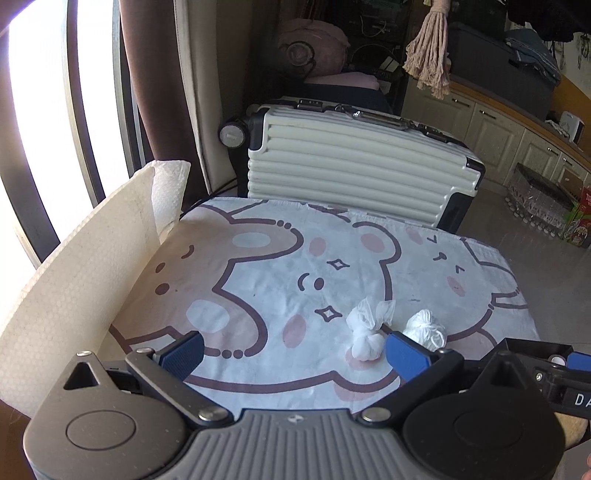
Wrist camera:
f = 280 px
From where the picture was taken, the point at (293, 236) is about 488mm away.
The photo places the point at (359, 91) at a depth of 566mm.
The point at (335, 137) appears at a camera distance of 451mm.
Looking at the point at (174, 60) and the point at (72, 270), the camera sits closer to the point at (72, 270).
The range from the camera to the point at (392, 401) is 65mm.
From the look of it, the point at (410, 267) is 457mm from the camera.
